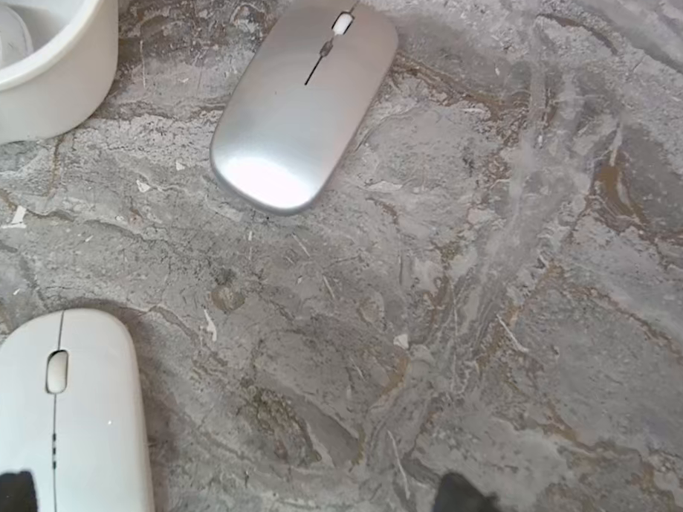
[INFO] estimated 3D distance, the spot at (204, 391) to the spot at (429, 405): 0.093m
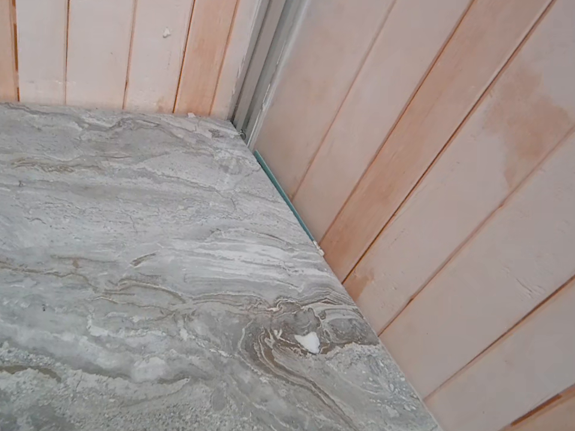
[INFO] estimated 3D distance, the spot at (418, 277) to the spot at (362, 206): 0.095m
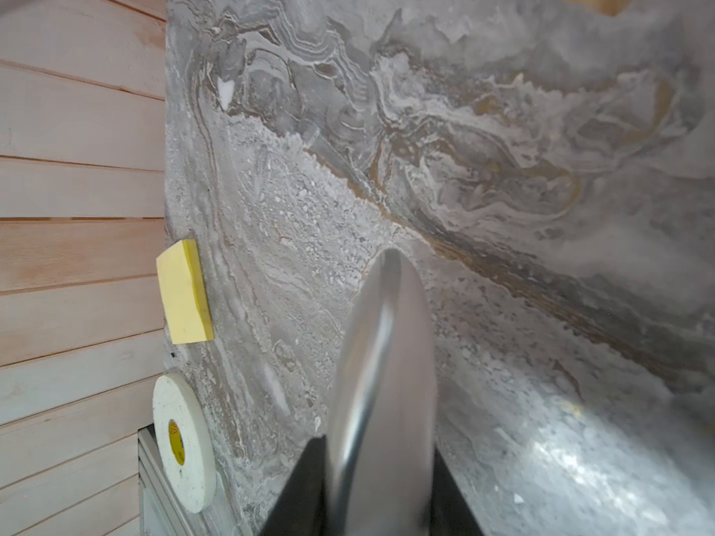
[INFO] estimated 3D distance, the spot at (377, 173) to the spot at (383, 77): 0.034m
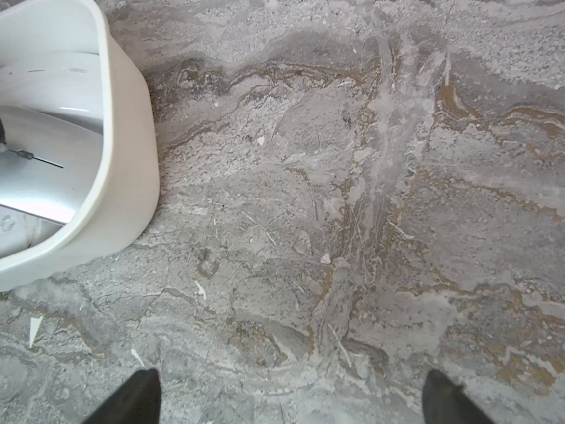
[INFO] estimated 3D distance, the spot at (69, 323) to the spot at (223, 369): 0.116m
